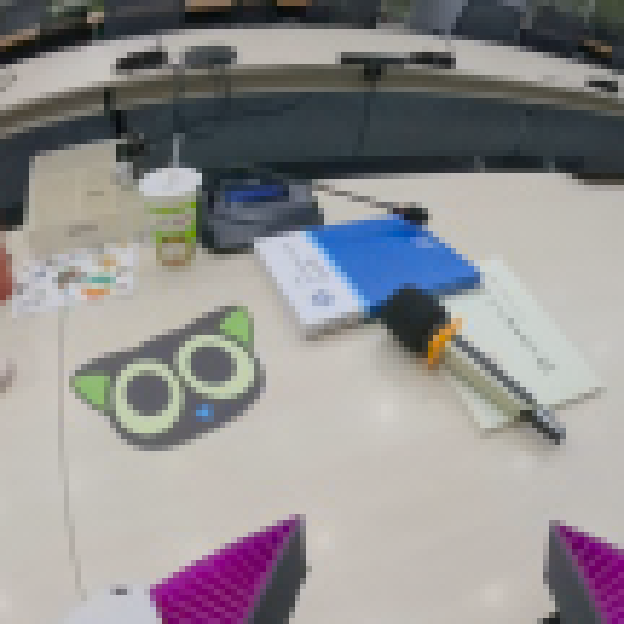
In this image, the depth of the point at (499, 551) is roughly 43.5 centimetres.
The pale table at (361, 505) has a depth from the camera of 47.7 centimetres.
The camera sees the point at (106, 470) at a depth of 48.8 centimetres.
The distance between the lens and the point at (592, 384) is 59.8 centimetres.
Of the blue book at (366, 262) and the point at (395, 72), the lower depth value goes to the blue book at (366, 262).
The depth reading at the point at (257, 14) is 268.0 centimetres.
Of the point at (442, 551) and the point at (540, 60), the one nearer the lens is the point at (442, 551).
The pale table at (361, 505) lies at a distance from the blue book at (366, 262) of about 37.3 centimetres.
